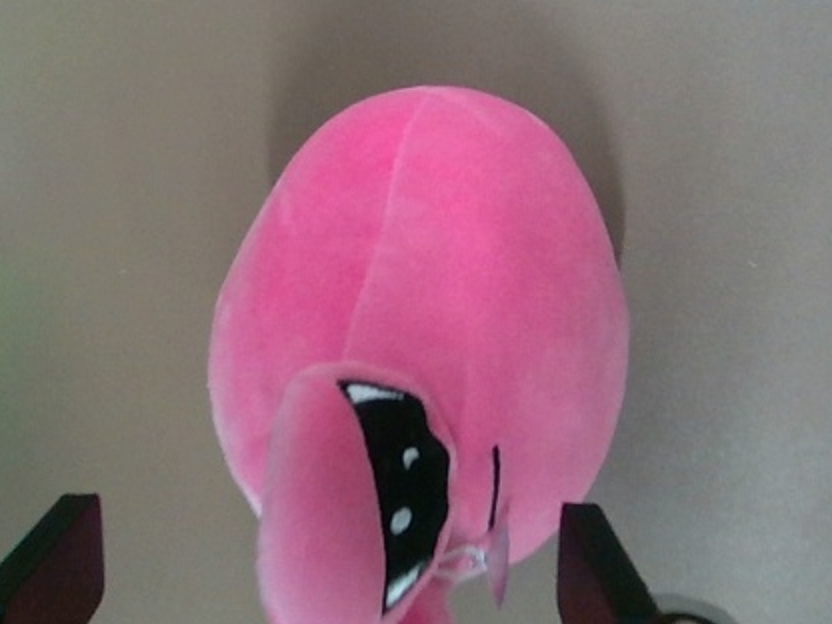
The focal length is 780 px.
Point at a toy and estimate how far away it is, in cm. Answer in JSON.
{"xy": [419, 371], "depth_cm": 20.0}
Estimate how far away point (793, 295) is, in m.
0.279
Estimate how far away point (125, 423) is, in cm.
44.4
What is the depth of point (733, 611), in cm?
32.9
